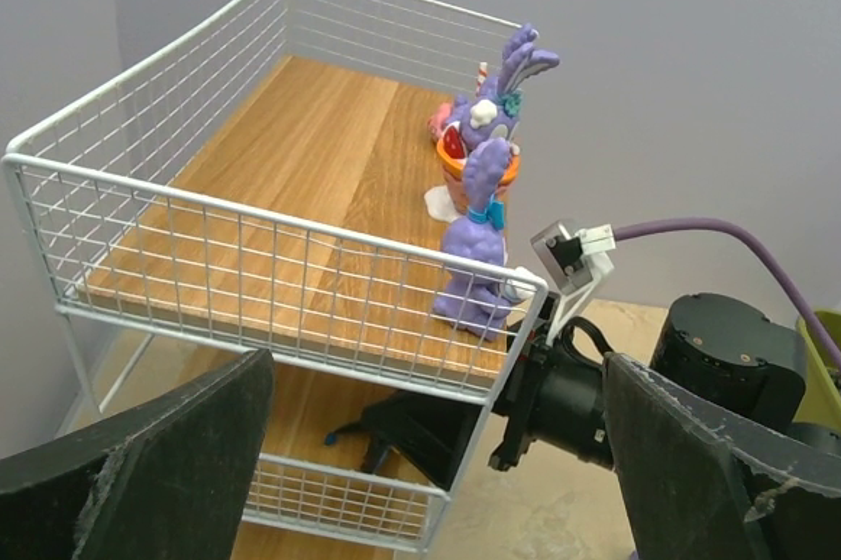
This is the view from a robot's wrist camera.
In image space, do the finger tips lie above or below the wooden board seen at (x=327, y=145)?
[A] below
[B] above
A
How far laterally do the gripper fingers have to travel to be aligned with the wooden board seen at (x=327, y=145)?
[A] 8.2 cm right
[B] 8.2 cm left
B
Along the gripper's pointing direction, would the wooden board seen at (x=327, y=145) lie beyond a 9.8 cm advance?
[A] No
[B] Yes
B
